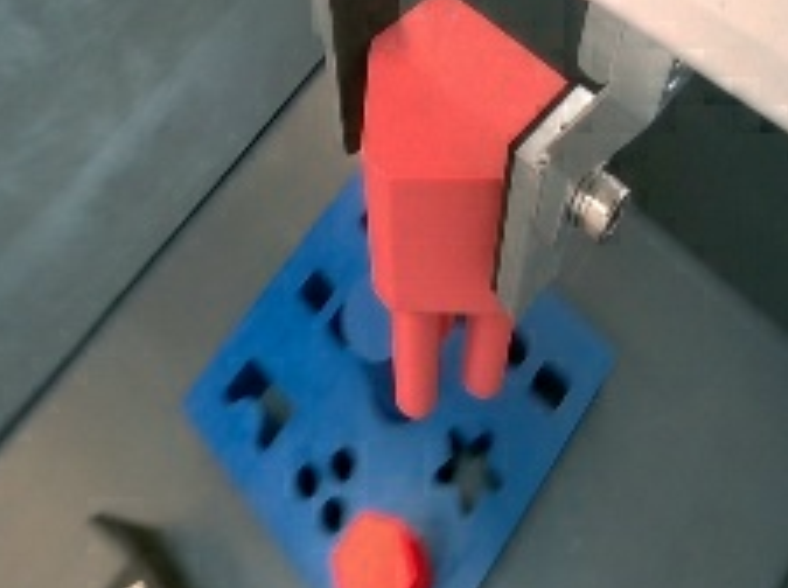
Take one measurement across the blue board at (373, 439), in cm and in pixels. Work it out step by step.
Real size ≈ 23.5 cm
Edges: (223, 347), (512, 525)
Apparent size = sqrt((512 - 223)^2 + (525 - 347)^2) = 339 px
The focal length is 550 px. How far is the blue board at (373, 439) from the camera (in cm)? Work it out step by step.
Depth = focal length * real size / apparent size = 550 * 23.5 / 339 = 38.1 cm
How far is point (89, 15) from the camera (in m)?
0.464
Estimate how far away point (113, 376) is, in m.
0.480
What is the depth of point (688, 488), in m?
0.398
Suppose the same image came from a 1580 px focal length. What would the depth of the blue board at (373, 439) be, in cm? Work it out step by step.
Depth = focal length * real size / apparent size = 1580 * 23.5 / 339 = 109.5 cm
